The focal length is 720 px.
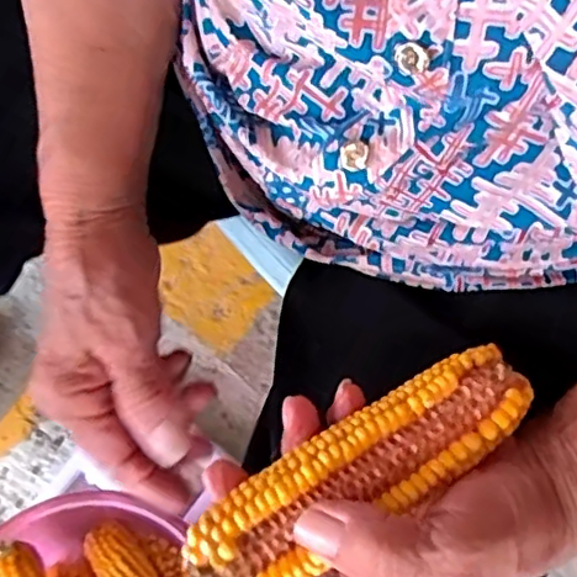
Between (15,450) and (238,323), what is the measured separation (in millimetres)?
265

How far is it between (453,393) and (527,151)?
102 millimetres

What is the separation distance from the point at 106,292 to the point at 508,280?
180mm

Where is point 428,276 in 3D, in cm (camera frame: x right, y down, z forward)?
(6.8, -0.6, 34.5)

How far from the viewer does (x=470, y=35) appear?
0.229 meters

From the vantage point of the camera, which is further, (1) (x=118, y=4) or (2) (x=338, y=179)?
(1) (x=118, y=4)

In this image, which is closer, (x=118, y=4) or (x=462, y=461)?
(x=462, y=461)

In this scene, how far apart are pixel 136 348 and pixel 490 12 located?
201mm

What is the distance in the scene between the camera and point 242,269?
828 millimetres

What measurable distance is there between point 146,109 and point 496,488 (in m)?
0.230

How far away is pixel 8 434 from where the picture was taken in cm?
81.1

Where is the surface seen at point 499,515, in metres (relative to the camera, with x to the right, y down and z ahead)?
(0.078, 0.082, 0.265)

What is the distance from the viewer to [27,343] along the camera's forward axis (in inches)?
33.29

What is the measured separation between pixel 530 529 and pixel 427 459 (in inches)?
1.76

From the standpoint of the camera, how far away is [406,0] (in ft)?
0.751

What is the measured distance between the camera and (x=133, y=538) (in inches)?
28.27

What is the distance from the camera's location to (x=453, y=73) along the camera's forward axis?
240mm

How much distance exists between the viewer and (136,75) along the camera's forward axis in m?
0.338

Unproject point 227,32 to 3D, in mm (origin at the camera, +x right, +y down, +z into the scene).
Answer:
(-26, -110, 304)

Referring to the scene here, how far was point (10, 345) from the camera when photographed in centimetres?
83.4
